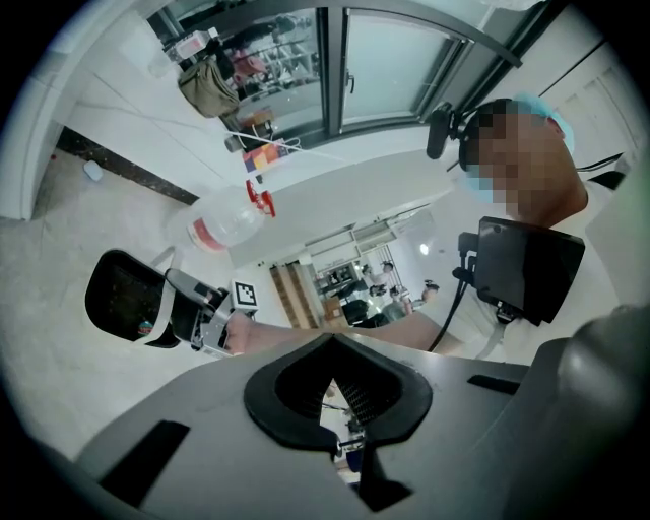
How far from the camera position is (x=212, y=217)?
0.50m

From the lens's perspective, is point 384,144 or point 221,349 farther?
point 384,144

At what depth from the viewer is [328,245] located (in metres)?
1.24

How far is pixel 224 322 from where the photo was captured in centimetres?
23.6

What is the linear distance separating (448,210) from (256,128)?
2.88 meters

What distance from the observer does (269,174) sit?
1008 millimetres

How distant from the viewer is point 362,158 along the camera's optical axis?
101.7cm

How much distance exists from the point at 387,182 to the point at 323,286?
2.29m

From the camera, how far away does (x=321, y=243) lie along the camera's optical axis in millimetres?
1238

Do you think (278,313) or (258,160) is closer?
(258,160)

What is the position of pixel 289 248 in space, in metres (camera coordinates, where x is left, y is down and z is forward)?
(0.259, -0.070, 1.052)

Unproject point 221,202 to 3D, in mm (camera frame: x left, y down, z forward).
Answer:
(390, -207, 487)

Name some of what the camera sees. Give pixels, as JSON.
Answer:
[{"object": "container", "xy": [122, 297]}]

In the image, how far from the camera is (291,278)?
186.0cm

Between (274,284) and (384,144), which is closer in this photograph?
(384,144)

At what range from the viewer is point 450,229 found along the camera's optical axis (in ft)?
7.36

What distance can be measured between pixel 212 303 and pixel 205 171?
698 mm

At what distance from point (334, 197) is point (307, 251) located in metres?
0.49
